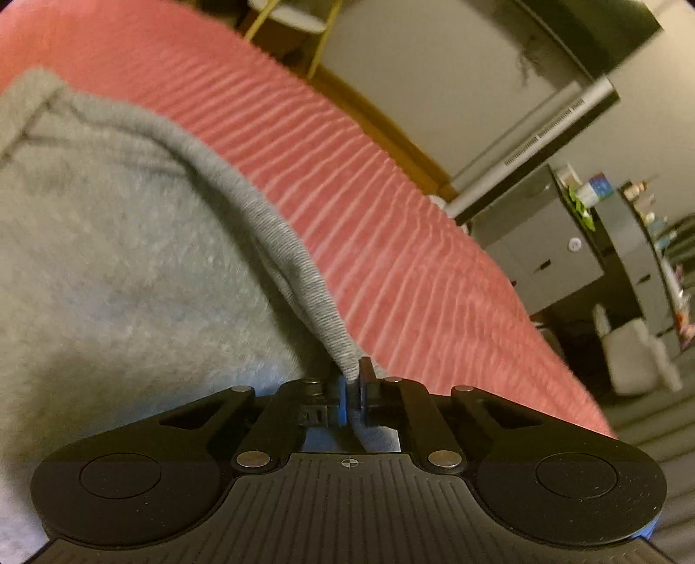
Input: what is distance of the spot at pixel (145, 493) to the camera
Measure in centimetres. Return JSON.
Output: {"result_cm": 4.3}
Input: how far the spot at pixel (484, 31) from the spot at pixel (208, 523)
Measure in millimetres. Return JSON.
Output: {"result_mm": 1672}
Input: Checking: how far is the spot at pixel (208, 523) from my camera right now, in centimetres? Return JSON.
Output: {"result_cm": 4.1}
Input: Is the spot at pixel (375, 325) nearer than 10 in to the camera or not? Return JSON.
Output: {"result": true}
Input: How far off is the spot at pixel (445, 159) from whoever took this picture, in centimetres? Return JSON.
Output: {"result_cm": 150.1}
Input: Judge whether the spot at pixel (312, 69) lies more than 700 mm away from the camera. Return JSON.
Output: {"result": true}
